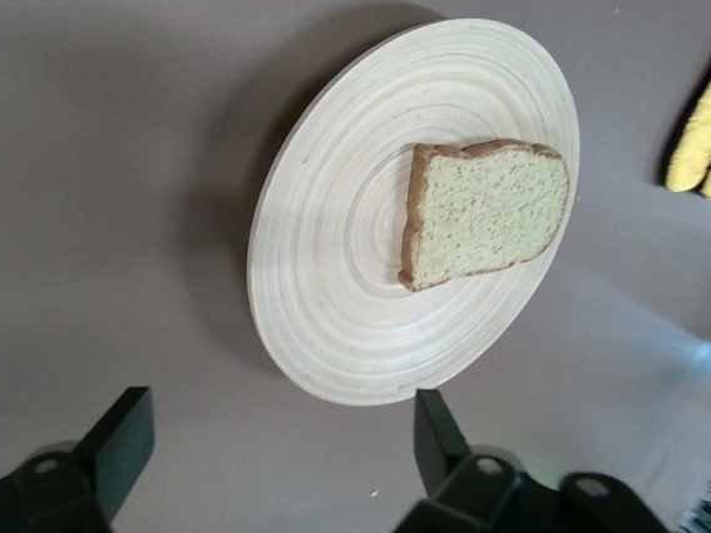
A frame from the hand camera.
Compared with the jaws, the plate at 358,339 is off to the right.
The distance separating the bread at 487,203 from the fingertips is 0.282 m.
The plate sits 0.398 m from the camera.
